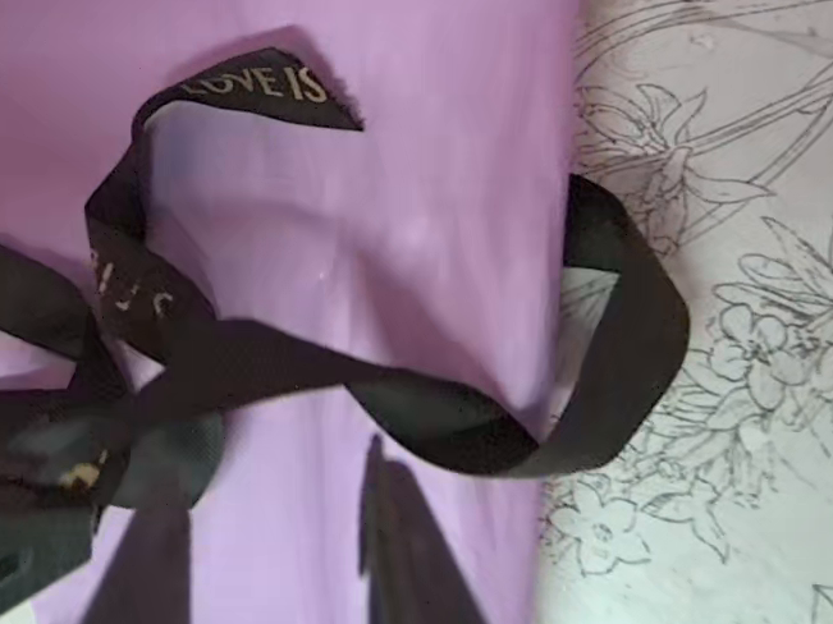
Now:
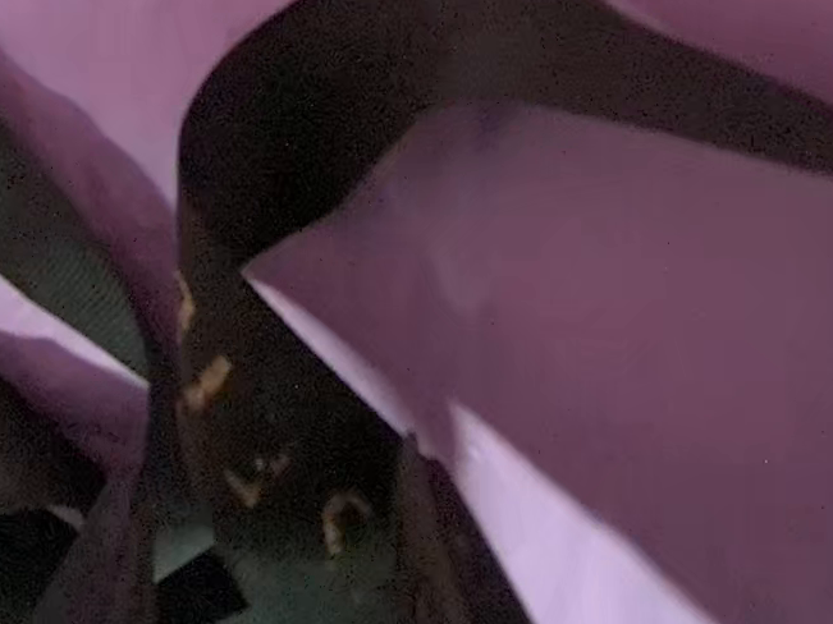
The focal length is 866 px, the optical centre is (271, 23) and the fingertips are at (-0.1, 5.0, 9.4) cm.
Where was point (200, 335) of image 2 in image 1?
[102, 260]
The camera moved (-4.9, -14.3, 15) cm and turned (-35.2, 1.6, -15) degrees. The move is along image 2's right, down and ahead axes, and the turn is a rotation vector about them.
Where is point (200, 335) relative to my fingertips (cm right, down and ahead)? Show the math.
Match in image 1: (102, 260)
Lens distortion: small
Corrected for the turn = (102, 260) rotated by (35.2, -1.6, 15) degrees = (84, -344)
Parallax in y = -344 - 335 = -679 px
Pixels from centre = -344 - 23 = -367 px
Depth = (focal length · move down - pixels from centre · move ahead) / parallax = (866 · (-14.3) - (-367) · 15) / (-679) = (-12383.8 - (-5505)) / (-679) = -6878.8 / (-679) = 10.1 cm
Right of the camera ≈ -0.8 cm
Down from the camera ≈ 3.4 cm
Offset = (right, down, depth) - fingertips = (-0.8, 3.4, 10.1) - (-0.1, 5.0, 9.4) = (-0.7, -1.6, 0.7) cm
Between the fingers? maybe
